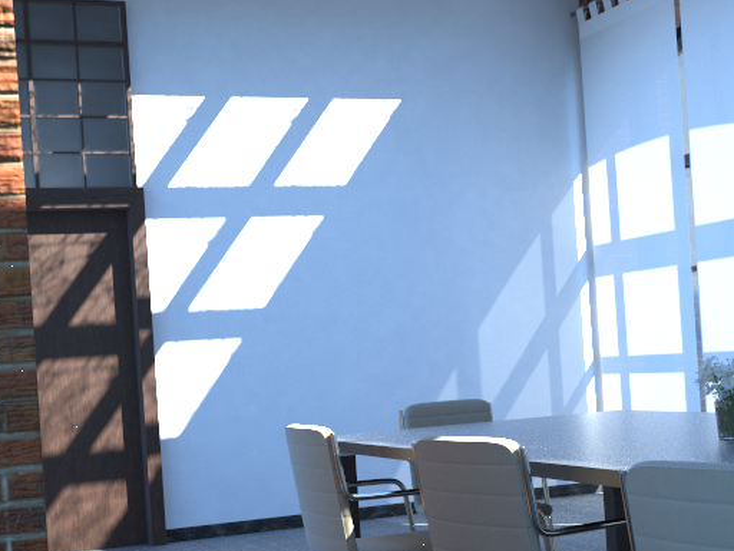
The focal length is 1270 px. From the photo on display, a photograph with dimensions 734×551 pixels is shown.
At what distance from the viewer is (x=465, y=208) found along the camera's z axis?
31.8ft

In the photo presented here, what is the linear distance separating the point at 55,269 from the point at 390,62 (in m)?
2.92

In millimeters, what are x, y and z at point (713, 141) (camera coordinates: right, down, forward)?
(2317, -892, 8602)

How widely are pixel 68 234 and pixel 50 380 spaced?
99cm

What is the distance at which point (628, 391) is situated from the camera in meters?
9.59

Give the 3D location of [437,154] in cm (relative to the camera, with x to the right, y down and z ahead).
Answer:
(53, -91, 965)

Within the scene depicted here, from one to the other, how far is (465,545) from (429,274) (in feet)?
18.7

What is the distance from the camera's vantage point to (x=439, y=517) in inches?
158

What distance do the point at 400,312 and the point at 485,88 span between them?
73.6 inches

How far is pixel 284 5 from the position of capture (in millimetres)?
9282

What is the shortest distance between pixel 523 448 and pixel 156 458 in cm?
528

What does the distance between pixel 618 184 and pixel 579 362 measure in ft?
4.66

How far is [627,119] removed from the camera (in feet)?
31.2

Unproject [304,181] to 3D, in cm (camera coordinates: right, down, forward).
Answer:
(-45, -67, 922)

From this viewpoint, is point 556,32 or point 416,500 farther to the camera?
point 556,32

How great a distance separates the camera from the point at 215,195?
8.96 m

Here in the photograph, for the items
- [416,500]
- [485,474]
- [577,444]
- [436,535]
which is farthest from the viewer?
[416,500]

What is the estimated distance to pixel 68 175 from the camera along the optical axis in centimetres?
853

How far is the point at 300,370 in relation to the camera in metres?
9.09

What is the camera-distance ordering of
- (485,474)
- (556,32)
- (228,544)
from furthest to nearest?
1. (556,32)
2. (228,544)
3. (485,474)

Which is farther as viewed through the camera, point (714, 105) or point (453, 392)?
point (453, 392)

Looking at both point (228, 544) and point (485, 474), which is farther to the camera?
point (228, 544)

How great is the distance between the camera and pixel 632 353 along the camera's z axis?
9.53 m
